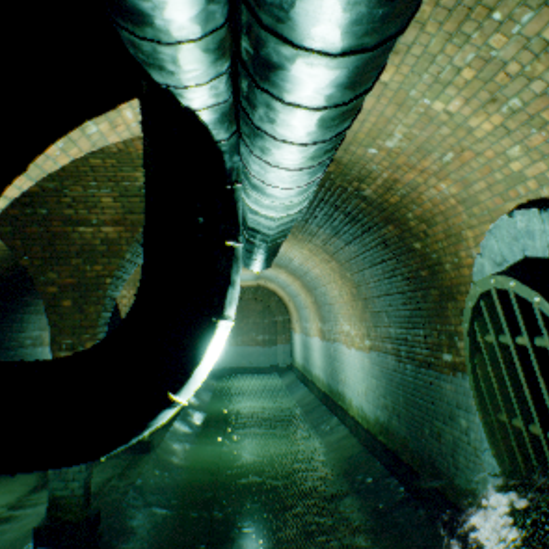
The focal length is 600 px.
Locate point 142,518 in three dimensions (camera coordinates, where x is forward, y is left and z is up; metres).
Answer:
(9.38, 1.86, -3.40)

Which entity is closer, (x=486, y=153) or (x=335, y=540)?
(x=486, y=153)

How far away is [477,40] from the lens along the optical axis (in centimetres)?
329

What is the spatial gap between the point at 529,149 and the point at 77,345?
6177 millimetres

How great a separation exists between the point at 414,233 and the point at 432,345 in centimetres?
184

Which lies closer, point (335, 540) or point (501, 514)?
point (501, 514)

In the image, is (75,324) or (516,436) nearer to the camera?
(516,436)

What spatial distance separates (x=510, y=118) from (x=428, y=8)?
3.57ft

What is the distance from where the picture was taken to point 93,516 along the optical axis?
26.8 ft

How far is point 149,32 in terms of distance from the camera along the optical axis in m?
2.41

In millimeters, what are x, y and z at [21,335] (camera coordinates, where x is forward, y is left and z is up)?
(19955, 7909, -1740)

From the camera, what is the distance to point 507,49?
3231mm

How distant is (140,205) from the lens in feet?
24.1

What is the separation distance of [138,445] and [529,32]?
11.7m

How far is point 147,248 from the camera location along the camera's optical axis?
3.81m

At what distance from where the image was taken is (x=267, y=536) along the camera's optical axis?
9258 mm

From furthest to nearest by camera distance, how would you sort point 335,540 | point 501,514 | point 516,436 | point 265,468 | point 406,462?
point 265,468 → point 406,462 → point 335,540 → point 501,514 → point 516,436

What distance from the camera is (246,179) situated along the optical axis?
413 cm

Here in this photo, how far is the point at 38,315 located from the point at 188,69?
19881 mm

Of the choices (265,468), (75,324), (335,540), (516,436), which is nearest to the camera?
(516,436)

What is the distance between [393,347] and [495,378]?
5355mm

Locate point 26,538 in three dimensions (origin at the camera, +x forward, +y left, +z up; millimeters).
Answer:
(8628, 3174, -3326)

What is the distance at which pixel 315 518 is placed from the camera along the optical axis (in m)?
9.95
